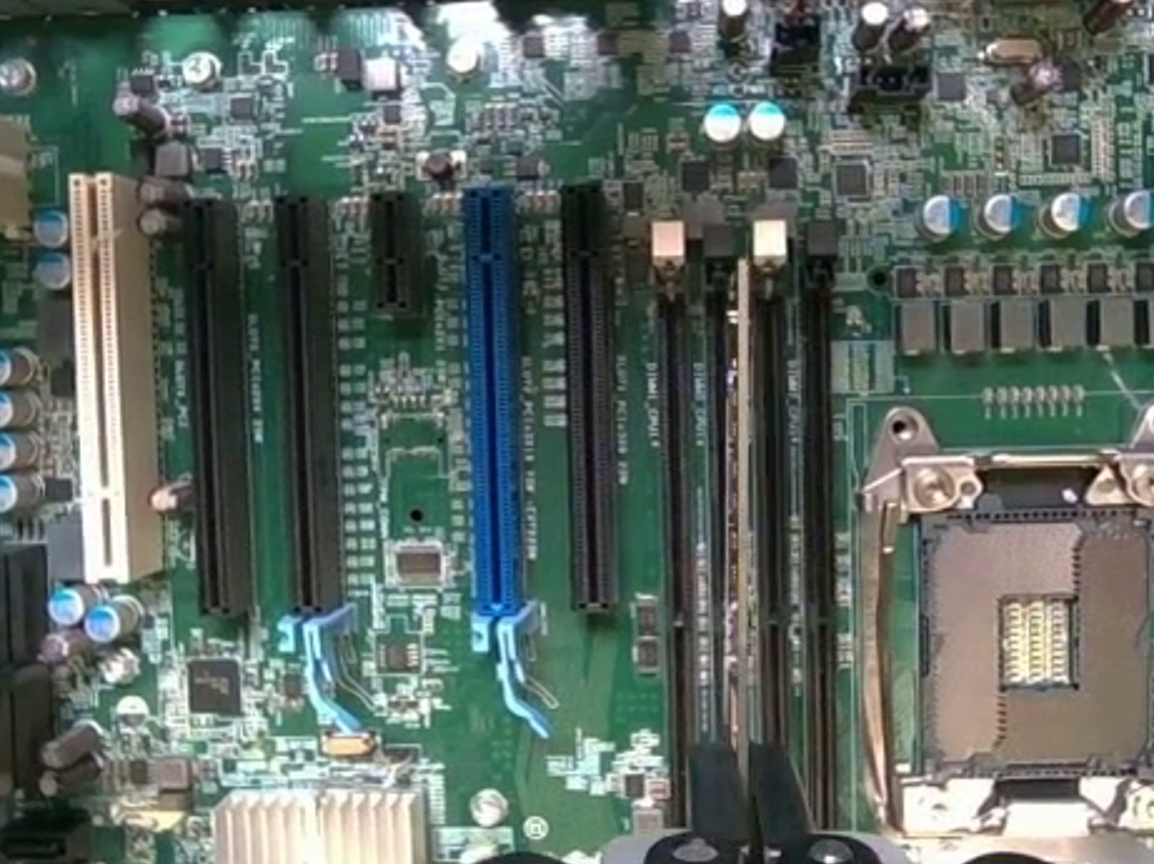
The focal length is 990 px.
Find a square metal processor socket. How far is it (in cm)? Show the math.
Location: (1040, 634)
Endpoints: (1037, 514), (1037, 775)
Apparent span = 775 − 514 = 261 px
Physical span ≈ 5.7 cm
Distance = focal length × physical span / apparent span = 990 × 5.7 / 261 = 21.6 cm
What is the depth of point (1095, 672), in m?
0.213
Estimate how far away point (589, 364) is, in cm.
21.0
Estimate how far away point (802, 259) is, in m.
0.213
